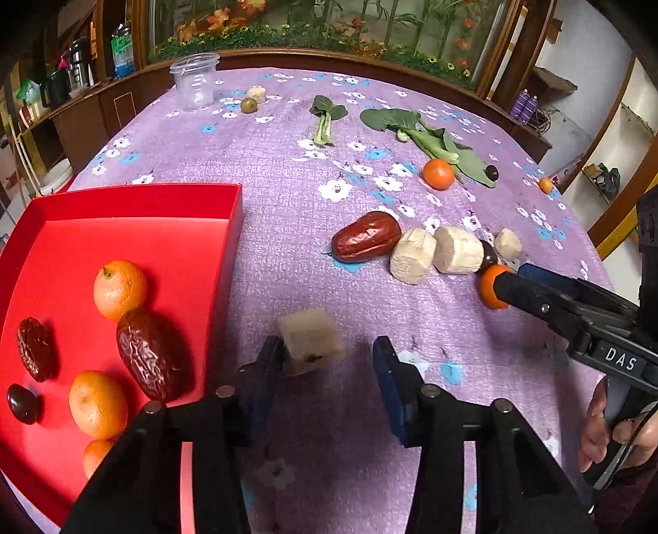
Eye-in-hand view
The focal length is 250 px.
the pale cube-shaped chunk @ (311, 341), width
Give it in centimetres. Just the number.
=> 2.4
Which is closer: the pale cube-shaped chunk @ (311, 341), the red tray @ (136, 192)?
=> pale cube-shaped chunk
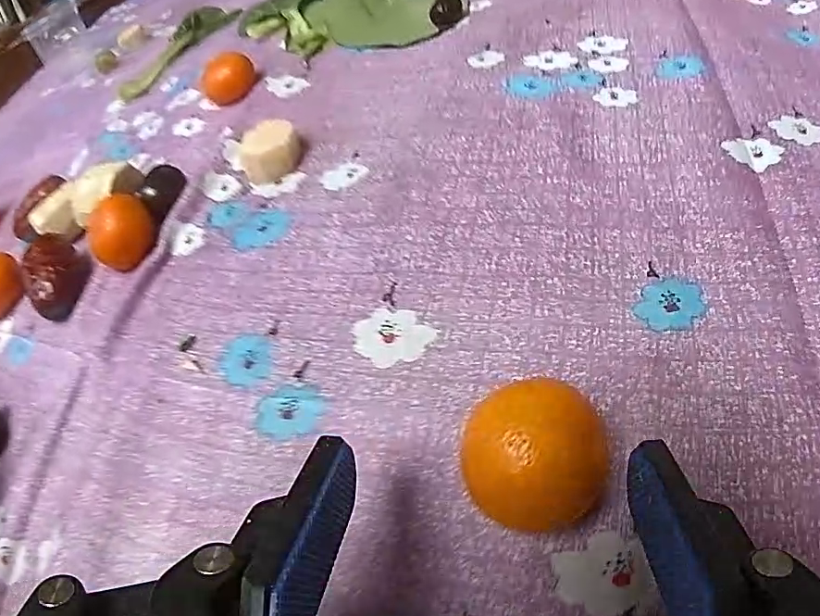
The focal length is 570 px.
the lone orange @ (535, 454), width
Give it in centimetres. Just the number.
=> 3.3
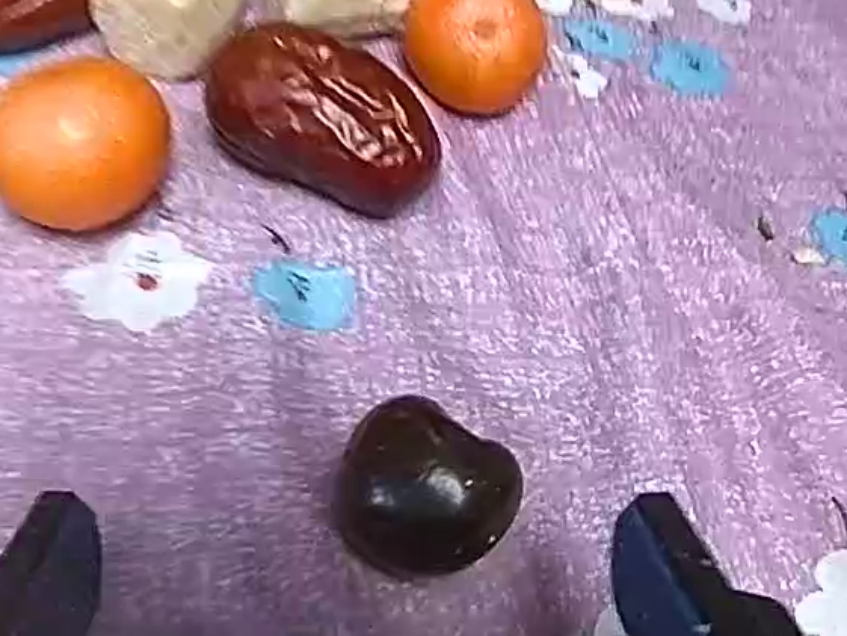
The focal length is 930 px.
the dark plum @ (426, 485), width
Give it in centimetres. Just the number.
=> 2.7
